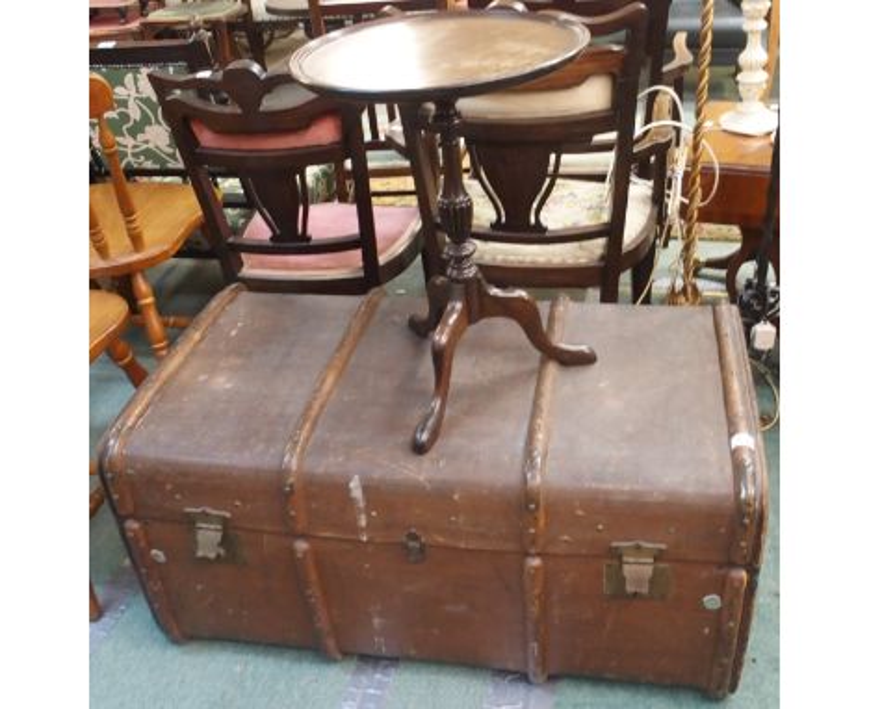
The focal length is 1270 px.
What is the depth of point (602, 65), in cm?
191.9
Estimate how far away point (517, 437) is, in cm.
174.2
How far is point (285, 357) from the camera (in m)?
1.957
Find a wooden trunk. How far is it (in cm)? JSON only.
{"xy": [468, 515], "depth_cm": 170.1}
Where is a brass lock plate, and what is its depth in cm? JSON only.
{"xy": [637, 572], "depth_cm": 168.6}
